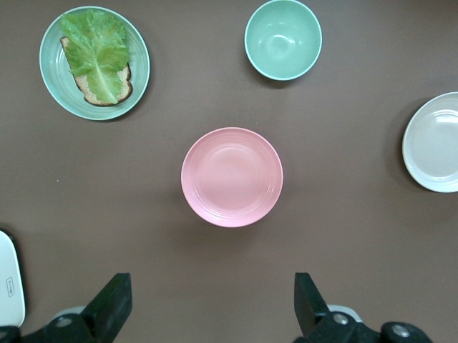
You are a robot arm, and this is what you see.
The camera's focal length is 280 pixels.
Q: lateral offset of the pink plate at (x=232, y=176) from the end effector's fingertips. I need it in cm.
1.1 cm right
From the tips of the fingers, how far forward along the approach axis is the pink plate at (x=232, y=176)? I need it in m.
0.402 m
